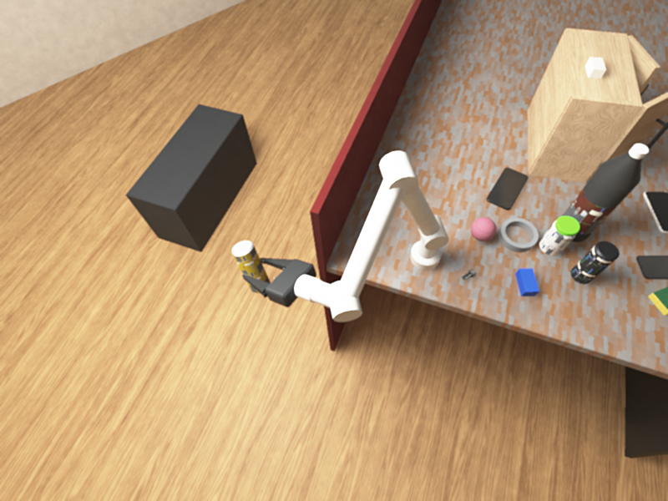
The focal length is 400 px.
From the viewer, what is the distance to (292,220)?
211.9cm

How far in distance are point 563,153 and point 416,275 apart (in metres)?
0.560

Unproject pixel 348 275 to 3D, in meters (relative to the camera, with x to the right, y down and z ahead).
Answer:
(0.029, 0.050, 0.793)

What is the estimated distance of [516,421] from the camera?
1.578 metres

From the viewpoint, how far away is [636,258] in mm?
1075

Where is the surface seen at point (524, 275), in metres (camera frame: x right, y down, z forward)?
(0.493, 0.064, 1.034)

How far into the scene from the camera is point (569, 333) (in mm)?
981

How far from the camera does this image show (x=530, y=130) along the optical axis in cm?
130.8

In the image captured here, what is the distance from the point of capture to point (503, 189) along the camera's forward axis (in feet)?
3.954

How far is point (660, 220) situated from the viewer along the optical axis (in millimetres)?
1130

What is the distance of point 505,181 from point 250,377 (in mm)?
1254

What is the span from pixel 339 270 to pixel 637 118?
2.775 feet

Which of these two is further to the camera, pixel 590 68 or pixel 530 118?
pixel 530 118

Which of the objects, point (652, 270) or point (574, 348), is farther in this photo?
point (652, 270)

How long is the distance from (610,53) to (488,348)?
45.54 inches

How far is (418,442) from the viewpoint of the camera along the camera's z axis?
1.552 metres

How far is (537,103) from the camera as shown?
128.9cm

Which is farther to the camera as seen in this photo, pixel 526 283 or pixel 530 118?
pixel 530 118

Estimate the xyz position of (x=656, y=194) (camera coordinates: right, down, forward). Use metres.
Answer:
(0.947, -0.163, 1.175)

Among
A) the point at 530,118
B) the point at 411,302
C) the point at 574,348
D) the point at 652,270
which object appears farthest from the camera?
the point at 411,302

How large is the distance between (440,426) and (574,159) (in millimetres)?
1082

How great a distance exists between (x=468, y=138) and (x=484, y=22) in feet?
2.286

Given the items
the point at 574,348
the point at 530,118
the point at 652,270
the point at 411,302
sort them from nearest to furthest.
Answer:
1. the point at 574,348
2. the point at 652,270
3. the point at 530,118
4. the point at 411,302
